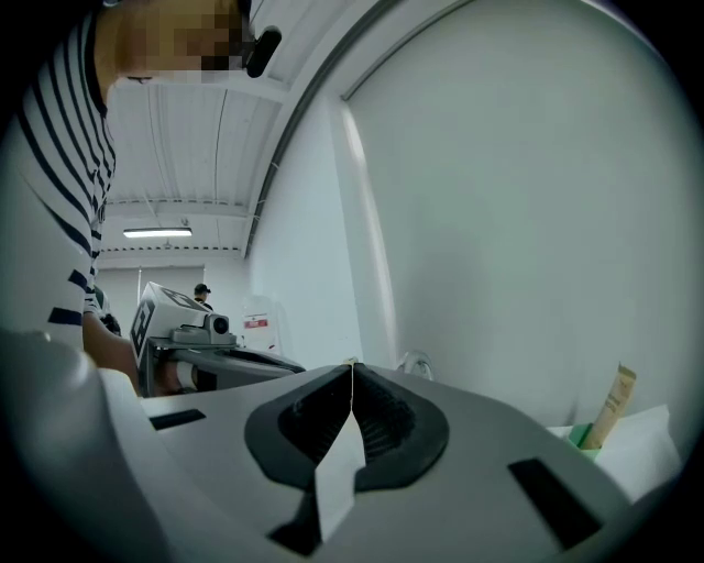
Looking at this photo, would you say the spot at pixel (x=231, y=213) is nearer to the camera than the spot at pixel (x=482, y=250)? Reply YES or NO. NO
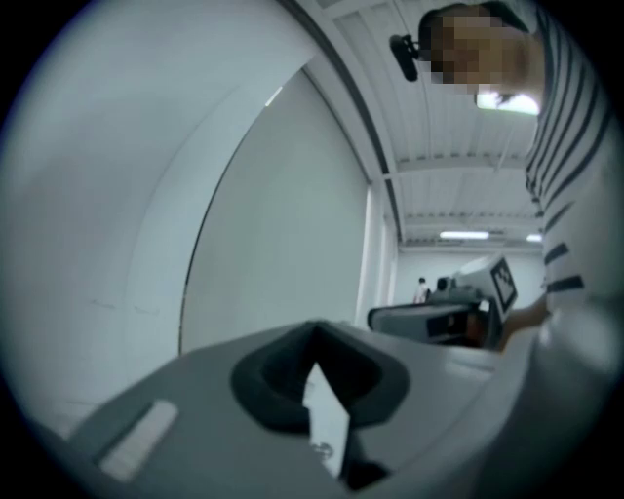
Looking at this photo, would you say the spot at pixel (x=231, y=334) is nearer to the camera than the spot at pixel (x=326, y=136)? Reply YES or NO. YES
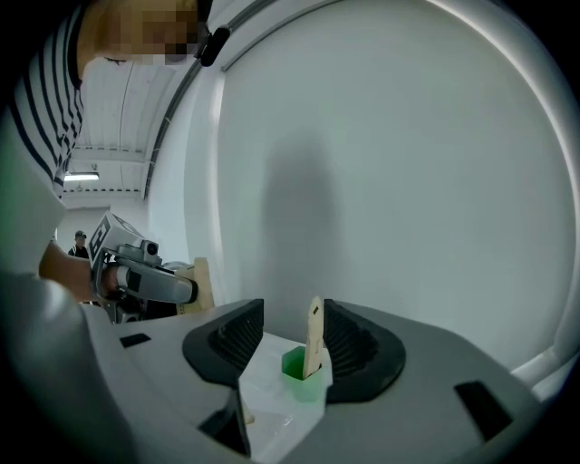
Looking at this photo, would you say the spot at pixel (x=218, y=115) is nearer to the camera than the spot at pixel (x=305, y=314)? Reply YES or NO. NO
